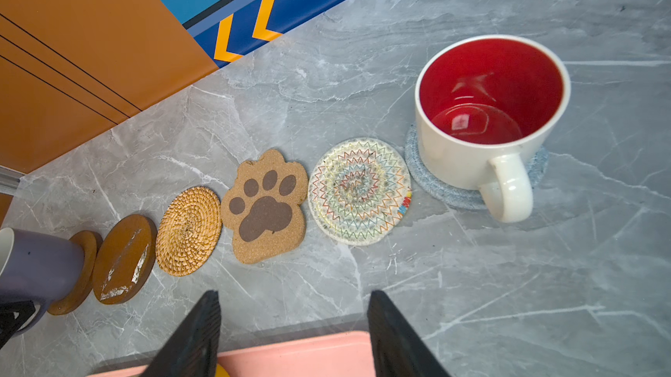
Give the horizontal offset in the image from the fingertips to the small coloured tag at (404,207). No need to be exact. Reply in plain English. Measured left/right from the fingertips, the small coloured tag at (404,207) sits 100 mm right.
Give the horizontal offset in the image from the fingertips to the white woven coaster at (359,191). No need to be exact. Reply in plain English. Measured left/right from the fingertips, the white woven coaster at (359,191) sits 65 mm right.
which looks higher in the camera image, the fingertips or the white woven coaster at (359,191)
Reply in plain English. The white woven coaster at (359,191) is higher in the camera image.
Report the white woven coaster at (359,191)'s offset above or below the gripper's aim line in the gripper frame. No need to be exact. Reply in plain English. For the arm to point straight at the white woven coaster at (359,191), its up/down shift in the gripper's own frame is 62 mm down.
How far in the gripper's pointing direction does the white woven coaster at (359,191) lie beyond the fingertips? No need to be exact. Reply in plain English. The along-axis distance from the fingertips to the white woven coaster at (359,191) works out to 157 mm.
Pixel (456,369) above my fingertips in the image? No.
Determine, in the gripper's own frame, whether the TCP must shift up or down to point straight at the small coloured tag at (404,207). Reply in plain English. To aim directly at the small coloured tag at (404,207), the end effector must shift, in its own frame, down.
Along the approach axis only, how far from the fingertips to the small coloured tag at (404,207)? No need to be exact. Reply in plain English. For the fingertips to be even with the small coloured tag at (404,207), the arm must advance 131 mm.
